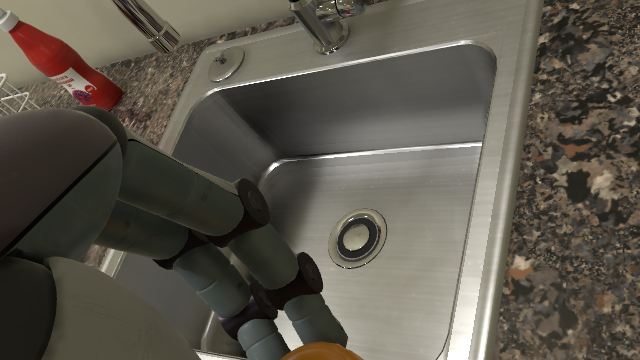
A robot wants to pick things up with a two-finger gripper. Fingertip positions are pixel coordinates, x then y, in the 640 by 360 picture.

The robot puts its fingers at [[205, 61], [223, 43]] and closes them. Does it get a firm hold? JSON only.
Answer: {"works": false, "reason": "misses"}

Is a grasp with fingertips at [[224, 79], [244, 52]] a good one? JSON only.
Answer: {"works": false, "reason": "misses"}

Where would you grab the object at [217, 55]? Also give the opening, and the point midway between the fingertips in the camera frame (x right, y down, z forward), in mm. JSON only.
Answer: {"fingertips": [[211, 74], [232, 48]], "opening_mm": 50, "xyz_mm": [-146, -176, 880]}

